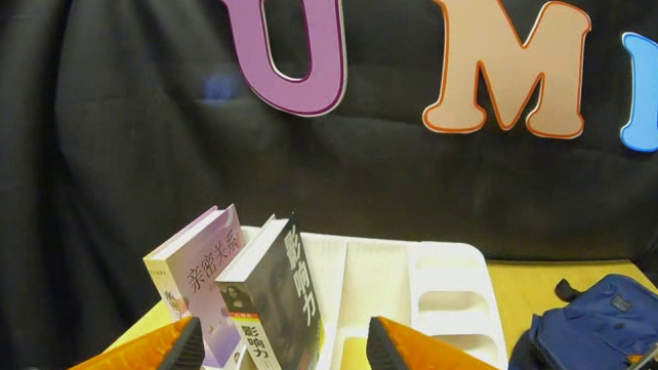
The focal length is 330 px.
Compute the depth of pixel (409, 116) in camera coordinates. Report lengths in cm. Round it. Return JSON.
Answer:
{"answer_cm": 54}
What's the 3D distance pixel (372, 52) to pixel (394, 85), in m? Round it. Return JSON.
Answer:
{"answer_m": 0.07}
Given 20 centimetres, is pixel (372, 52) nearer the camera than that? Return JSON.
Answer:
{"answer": false}
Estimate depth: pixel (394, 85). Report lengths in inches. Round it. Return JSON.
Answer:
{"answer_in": 20}
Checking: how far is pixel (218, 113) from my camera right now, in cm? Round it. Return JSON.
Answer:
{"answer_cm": 59}
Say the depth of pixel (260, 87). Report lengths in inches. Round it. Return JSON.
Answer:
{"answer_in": 22}
